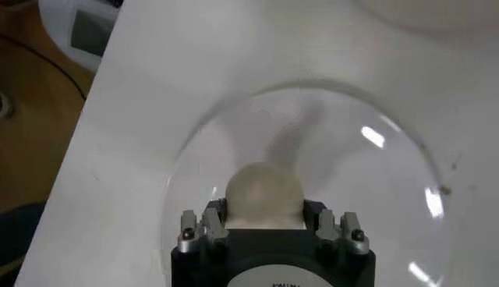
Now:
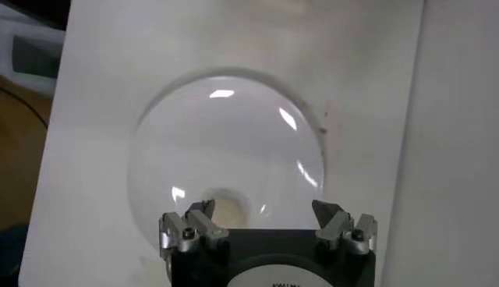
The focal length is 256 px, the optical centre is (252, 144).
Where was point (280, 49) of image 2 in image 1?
[401, 64]
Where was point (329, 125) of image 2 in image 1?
[454, 184]
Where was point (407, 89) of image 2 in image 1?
out of view
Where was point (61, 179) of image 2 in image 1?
[80, 187]
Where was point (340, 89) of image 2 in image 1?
[481, 134]
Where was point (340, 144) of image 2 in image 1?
[467, 215]
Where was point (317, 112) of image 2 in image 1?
[440, 162]
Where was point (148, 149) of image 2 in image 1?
[197, 171]
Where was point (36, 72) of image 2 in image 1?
[90, 49]
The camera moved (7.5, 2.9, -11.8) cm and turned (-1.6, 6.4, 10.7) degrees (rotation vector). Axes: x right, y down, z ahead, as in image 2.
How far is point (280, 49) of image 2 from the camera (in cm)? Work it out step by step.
Match in image 1: (401, 64)
Lens distortion: small
With the camera's turn undone = (401, 64) rotated by (1.6, -6.4, -10.7) degrees = (349, 38)
Parallax in x = 349 − 280 = 69 px
Pixels from centre = 349 − 252 = 97 px
Depth = (focal length × move right − pixels from centre × move ahead) ÷ parallax = (256 × 7.5 − 97 × (-11.8)) ÷ 69 = (1920 − (-1144.6)) ÷ 69 = 3064.6 ÷ 69 = 44.4 cm
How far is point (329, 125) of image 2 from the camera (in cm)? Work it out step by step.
Match in image 1: (454, 184)
Lens distortion: small
With the camera's turn undone = (454, 184) rotated by (1.6, -6.4, -10.7) degrees = (414, 141)
Parallax in x = 414 − 329 = 85 px
Pixels from centre = 414 − 252 = 162 px
Depth = (focal length × move right − pixels from centre × move ahead) ÷ parallax = (256 × 7.5 − 162 × (-11.8)) ÷ 85 = (1920 − (-1911.6)) ÷ 85 = 3831.6 ÷ 85 = 45.1 cm
